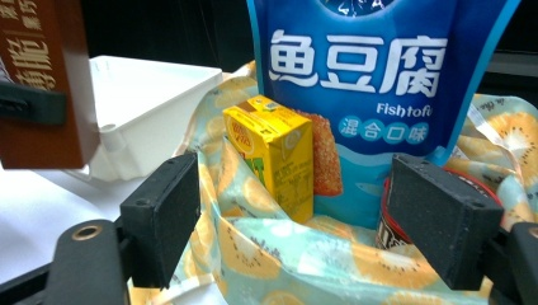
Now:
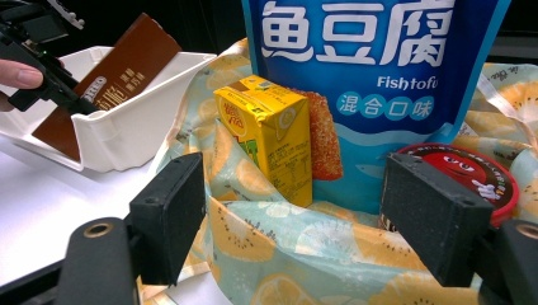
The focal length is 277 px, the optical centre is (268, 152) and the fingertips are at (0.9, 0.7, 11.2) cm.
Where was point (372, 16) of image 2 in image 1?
[373, 48]
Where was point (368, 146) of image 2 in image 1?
[367, 166]
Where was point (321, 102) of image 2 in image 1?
[324, 124]
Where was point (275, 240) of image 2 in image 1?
[280, 259]
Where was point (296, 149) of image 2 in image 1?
[299, 167]
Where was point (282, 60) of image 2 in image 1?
[288, 84]
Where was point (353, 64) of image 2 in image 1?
[354, 91]
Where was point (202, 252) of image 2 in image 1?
[208, 265]
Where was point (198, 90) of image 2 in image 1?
[207, 109]
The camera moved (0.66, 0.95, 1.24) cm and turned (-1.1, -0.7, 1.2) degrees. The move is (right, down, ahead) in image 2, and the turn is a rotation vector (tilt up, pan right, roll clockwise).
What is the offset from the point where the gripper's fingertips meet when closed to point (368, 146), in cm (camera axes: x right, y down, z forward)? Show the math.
Match in image 1: (367, 166)
Lens distortion: small
With the camera's turn undone = (367, 166) rotated by (1.1, 0.7, -1.2) degrees = (371, 159)
Parallax in y = 159 − 146 = 13 px
Pixels from centre = 159 − 152 = 7 px
Depth = (focal length × move down − pixels from centre × move ahead) ÷ parallax = (277 × 0.95 − 7 × 1.24) ÷ 13 = (263.15 − 8.68) ÷ 13 = 254.47 ÷ 13 = 19.6 cm
Right of the camera = (x − centre x) × depth ÷ focal length = (368 − 268) × 19.6 ÷ 277 = 7.1 cm
Down from the camera = (y − centre y) × depth ÷ focal length = (146 − 152) × 19.6 ÷ 277 = -0.4 cm
From the fingertips = (right, down, depth) − fingertips = (7.1, -0.4, 19.6) − (0.9, 0.7, 11.2) = (6.2, -1.1, 8.4) cm
Would closing now pinch that exact spot? no
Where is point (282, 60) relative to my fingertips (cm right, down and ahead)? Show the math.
Match in image 1: (288, 84)
Lens distortion: small
With the camera's turn undone = (288, 84) rotated by (1.1, 0.7, -1.2) degrees = (290, 78)
Parallax in y = 78 − 60 = 18 px
Pixels from centre = 78 − 152 = -74 px
Depth = (focal length × move down − pixels from centre × move ahead) ÷ parallax = (277 × 0.95 − (-74) × 1.24) ÷ 18 = (263.15 − (-91.76)) ÷ 18 = 354.91 ÷ 18 = 19.7 cm
Right of the camera = (x − centre x) × depth ÷ focal length = (282 − 268) × 19.7 ÷ 277 = 1.0 cm
Down from the camera = (y − centre y) × depth ÷ focal length = (60 − 152) × 19.7 ÷ 277 = -6.5 cm
From the fingertips = (right, down, depth) − fingertips = (1.0, -6.5, 19.7) − (0.9, 0.7, 11.2) = (0.1, -7.2, 8.5) cm
Would closing now pinch that exact spot? no
